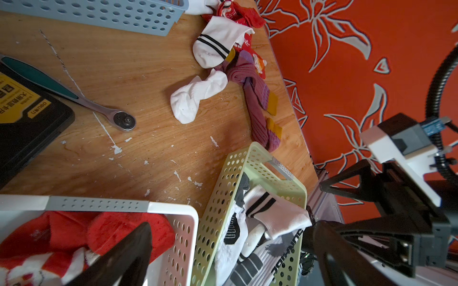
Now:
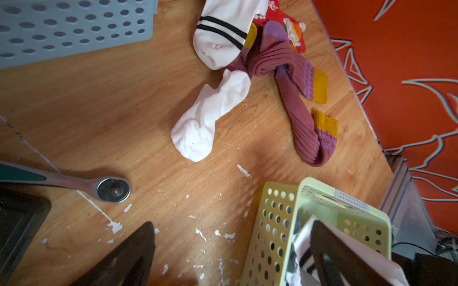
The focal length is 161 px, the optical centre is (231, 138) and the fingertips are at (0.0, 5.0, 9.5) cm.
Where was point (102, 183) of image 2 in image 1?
[117, 113]
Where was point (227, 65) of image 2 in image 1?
[214, 67]
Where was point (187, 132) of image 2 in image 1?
[181, 99]
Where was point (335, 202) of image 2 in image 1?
[273, 174]
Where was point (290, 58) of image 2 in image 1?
[254, 74]
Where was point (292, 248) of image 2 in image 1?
[242, 195]
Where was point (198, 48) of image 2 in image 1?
[196, 51]
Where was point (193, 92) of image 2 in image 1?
[187, 79]
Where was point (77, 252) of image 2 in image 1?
[85, 158]
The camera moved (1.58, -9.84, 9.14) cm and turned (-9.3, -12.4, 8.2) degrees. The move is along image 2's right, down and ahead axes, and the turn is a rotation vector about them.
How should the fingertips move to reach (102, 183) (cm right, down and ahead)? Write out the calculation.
In image 1: (117, 113)
Lens distortion: small
Corrected for the turn = (117, 113) rotated by (9.3, 12.4, -8.2) degrees = (157, 103)
Parallax in y = 103 - 183 = -80 px
Pixels from centre = 103 - 138 = -35 px
Depth = (focal length * move down - pixels from centre * move ahead) / parallax = (161 * (-9.84) - (-35) * 9.14) / (-80) = (-1584.24 - (-319.9)) / (-80) = -1264.34 / (-80) = 15.8 cm
Right of the camera ~ -12.8 cm
Down from the camera ~ 4.2 cm
From the fingertips = (right, down, depth) - fingertips = (-12.8, 4.2, 15.8) - (0.0, 5.0, 9.5) = (-12.8, -0.8, 6.3) cm
Between the fingers? no
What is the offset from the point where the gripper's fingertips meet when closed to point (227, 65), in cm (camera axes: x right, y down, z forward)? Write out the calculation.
In image 1: (214, 67)
Lens distortion: small, but non-square pixels can throw off triangulation
Depth ~ 23.5 cm
Right of the camera ~ -0.5 cm
Down from the camera ~ -10.0 cm
From the fingertips = (right, down, depth) - fingertips = (-0.5, -10.0, 23.5) - (0.0, 5.0, 9.5) = (-0.5, -15.0, 14.0) cm
Between the fingers? no
